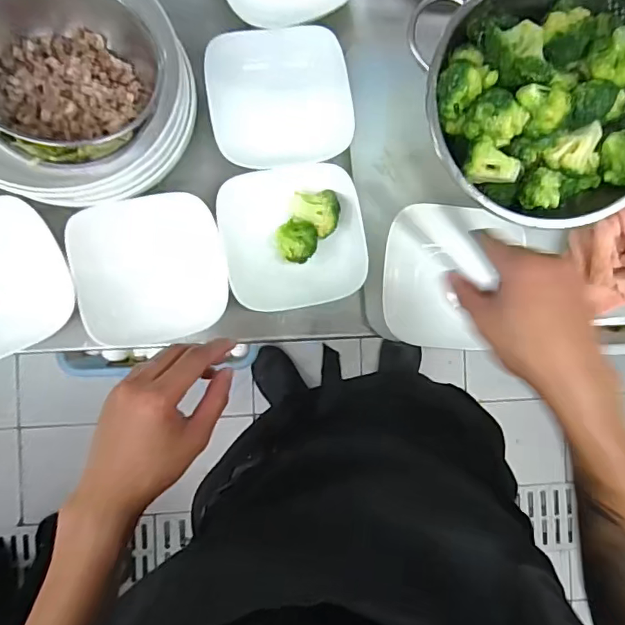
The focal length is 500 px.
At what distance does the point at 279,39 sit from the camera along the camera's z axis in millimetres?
524

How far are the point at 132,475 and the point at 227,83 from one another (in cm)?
39.2

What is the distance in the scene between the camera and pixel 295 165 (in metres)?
0.55

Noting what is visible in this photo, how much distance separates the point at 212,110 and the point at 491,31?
0.29 metres

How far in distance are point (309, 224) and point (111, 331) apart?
0.23 meters

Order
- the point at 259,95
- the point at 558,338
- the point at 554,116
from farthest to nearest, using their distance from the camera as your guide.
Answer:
the point at 259,95, the point at 554,116, the point at 558,338

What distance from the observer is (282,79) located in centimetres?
52.8

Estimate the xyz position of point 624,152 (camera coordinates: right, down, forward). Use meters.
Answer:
(0.296, -0.152, 0.429)

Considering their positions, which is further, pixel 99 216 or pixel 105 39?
pixel 99 216

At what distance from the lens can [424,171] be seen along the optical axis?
1.808 feet

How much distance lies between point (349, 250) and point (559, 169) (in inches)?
9.11

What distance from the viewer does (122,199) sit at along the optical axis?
54.3cm

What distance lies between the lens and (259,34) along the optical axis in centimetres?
52.7

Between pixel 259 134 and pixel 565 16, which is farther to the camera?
pixel 259 134

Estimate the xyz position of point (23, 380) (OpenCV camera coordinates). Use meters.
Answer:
(-0.794, 0.187, 1.532)

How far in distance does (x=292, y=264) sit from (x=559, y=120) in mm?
303

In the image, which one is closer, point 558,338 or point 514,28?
point 558,338

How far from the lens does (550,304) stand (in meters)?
0.30

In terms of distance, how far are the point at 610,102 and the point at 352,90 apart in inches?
10.50

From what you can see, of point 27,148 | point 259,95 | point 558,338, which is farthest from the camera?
point 259,95

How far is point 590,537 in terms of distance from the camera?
325 millimetres

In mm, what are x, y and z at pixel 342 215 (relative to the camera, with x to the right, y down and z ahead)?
(36, -109, 549)

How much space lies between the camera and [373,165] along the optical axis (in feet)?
1.81
